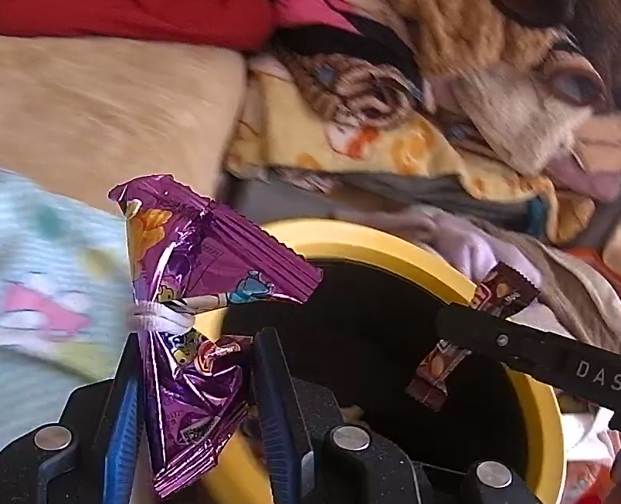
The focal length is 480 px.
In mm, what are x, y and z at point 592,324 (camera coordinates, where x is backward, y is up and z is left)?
(-679, -118, -475)

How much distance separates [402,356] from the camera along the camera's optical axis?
1.347 feet

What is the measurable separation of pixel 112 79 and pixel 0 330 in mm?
420

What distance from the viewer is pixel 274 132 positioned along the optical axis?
0.779 m

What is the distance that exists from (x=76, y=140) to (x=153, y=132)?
83 mm

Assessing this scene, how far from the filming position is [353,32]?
0.774 metres

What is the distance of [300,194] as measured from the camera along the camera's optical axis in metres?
0.850

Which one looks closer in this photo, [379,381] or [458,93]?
[379,381]

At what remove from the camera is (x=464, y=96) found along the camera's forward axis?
2.636 feet

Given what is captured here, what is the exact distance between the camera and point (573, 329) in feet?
2.131

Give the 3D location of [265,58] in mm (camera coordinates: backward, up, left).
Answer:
(-839, 362, 73)

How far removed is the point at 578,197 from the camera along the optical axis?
2.998 feet

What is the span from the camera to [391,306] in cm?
39.6

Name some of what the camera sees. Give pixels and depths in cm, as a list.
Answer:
- purple wrapper (181, 413): 9.9 cm
- bed (42, 93): 43.8 cm

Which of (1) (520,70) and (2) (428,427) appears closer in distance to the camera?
(2) (428,427)

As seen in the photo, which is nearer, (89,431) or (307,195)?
(89,431)

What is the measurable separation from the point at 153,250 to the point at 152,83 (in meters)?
0.491

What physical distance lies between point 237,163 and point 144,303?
727 mm
